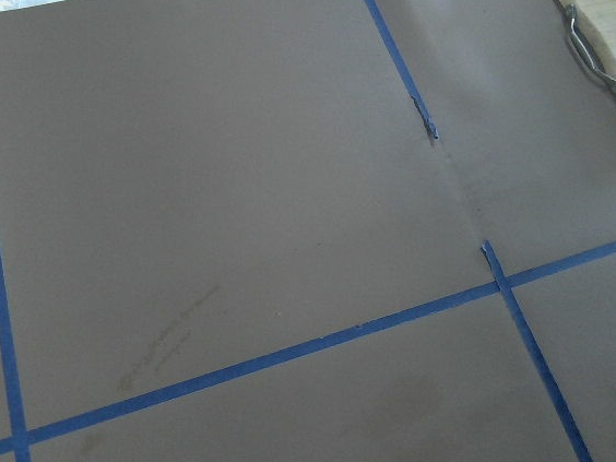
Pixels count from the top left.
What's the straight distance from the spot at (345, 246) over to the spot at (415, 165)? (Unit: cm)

~10.7 cm

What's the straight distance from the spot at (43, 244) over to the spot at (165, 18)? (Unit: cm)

~25.6 cm

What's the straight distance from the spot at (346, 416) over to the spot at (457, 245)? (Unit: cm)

~17.7 cm

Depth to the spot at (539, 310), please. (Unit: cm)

Close to 44.0 cm.

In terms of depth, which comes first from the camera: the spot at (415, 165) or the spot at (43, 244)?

The spot at (43, 244), it seems.

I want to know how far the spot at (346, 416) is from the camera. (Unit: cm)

39.3 cm, roughly.

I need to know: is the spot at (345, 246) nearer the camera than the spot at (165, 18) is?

Yes

